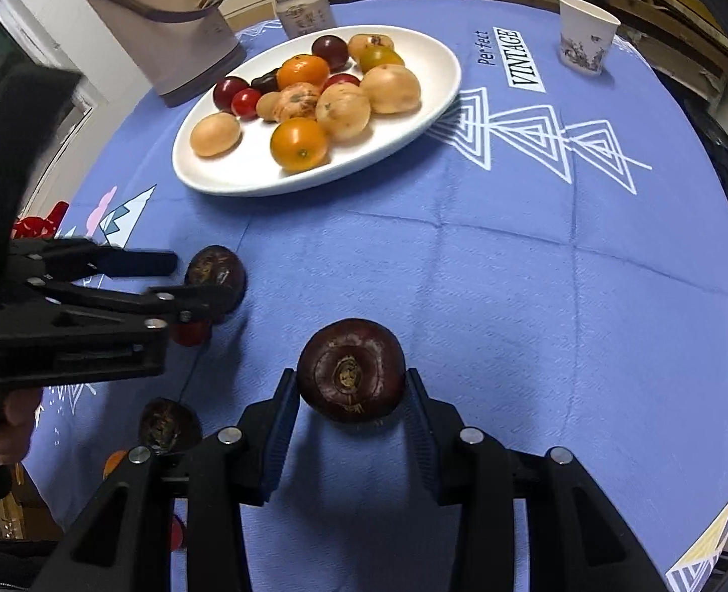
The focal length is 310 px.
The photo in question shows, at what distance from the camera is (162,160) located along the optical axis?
278mm

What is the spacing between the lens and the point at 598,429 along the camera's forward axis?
0.11 m

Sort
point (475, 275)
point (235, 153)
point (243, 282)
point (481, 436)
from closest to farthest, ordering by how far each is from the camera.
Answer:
point (481, 436) → point (475, 275) → point (243, 282) → point (235, 153)

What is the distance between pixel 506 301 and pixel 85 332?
18.2cm

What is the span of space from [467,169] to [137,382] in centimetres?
28.0

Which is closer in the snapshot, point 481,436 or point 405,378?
point 481,436

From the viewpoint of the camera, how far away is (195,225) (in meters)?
0.22

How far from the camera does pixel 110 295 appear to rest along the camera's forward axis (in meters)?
0.09

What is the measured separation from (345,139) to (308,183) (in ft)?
0.18

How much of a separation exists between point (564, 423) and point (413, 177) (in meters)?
0.17

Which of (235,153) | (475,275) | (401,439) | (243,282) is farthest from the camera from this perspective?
(235,153)

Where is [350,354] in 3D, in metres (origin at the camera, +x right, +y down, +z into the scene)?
(-0.005, 0.022, 0.113)

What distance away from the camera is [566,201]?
160mm

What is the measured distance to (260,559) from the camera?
12.1 centimetres

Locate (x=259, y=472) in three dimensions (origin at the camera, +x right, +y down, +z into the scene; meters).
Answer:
(-0.025, 0.043, 0.063)

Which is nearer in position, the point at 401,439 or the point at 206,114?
the point at 401,439

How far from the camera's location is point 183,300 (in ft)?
0.41

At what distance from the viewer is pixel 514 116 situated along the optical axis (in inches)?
7.64

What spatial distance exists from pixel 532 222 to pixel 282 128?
0.538ft

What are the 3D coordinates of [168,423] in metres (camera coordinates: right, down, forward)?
(-0.114, 0.075, 0.144)

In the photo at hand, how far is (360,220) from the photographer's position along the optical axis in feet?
0.60

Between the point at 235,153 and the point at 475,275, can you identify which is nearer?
the point at 475,275

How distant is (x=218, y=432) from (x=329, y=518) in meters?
0.10
